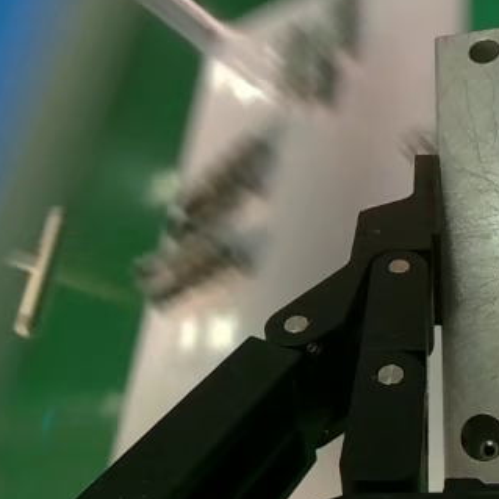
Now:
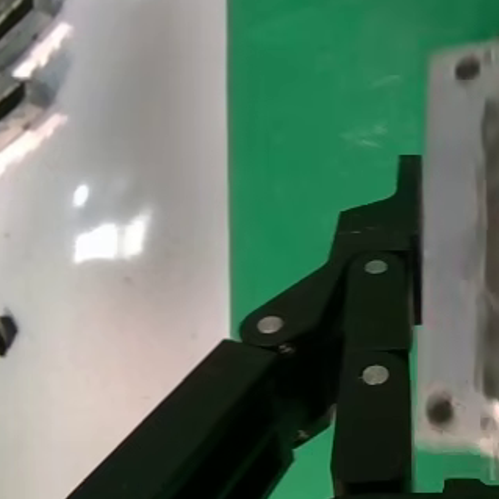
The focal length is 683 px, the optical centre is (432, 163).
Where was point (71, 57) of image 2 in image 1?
[270, 231]
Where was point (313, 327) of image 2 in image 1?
on the gripper
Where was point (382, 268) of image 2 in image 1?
on the gripper
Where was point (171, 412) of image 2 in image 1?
on the gripper
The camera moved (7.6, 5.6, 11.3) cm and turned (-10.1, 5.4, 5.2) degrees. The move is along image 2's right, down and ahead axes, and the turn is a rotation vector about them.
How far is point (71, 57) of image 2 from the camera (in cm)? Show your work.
In image 1: (270, 231)
Lens distortion: small
Corrected for the turn = (270, 231) rotated by (10.1, -5.4, -5.2) degrees = (203, 128)
Disparity in x = 203 - 71 = 132 px
Pixels from centre = 203 - 432 = -229 px
Depth = (focal length * move right - pixels from centre * move ahead) / disparity = (683 * 7.6 - (-229) * 11.3) / 132 = (5190.8 - (-2587.7)) / 132 = 7778.5 / 132 = 58.9 cm
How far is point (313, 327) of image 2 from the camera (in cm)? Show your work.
In image 1: it moves with the camera, so can't triangulate
Estimated depth ≈ 10.8 cm
